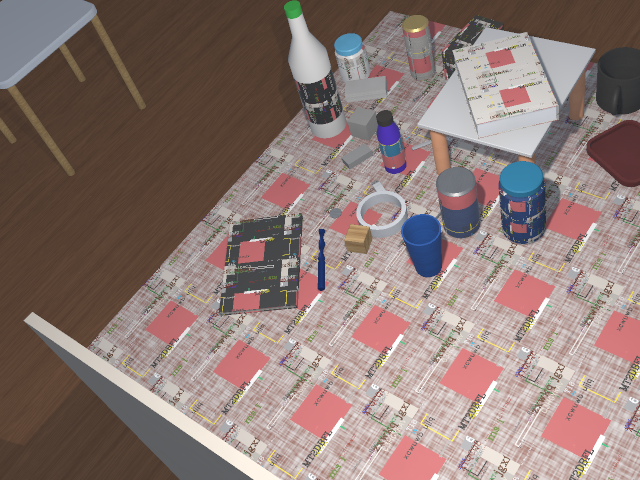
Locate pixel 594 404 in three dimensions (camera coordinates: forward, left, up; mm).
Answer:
(1169, -403, -242)

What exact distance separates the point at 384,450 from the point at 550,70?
0.717 m

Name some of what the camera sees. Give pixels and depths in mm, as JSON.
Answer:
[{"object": "bottle", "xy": [390, 143], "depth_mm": 1468}, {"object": "book", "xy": [504, 85], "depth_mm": 1356}]

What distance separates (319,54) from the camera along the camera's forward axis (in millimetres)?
1489

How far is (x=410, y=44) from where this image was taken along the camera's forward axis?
1601mm

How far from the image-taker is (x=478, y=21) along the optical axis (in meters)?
1.629

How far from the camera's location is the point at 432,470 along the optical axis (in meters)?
1.165

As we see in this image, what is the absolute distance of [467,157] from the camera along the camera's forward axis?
4.973ft

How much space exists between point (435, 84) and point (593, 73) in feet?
1.023

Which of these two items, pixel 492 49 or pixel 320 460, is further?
pixel 492 49

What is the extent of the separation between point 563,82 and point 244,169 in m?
1.514

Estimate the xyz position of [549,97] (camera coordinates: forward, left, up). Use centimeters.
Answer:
(131.5, -37.9, 23.5)

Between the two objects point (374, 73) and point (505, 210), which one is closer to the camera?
point (505, 210)

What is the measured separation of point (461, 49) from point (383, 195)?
29.8 centimetres

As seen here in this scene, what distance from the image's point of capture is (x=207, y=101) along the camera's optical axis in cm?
299.5

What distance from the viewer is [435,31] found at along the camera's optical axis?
176.0 centimetres

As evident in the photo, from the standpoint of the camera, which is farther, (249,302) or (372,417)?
(249,302)

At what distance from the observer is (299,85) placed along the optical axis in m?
1.537
